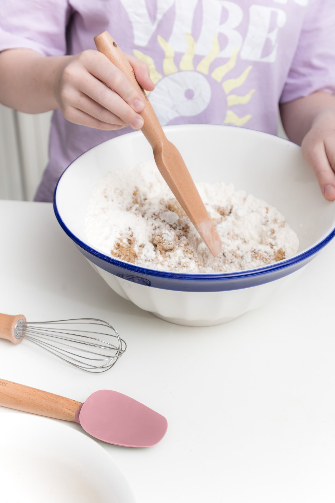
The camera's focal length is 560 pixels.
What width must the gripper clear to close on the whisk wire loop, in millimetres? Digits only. 46
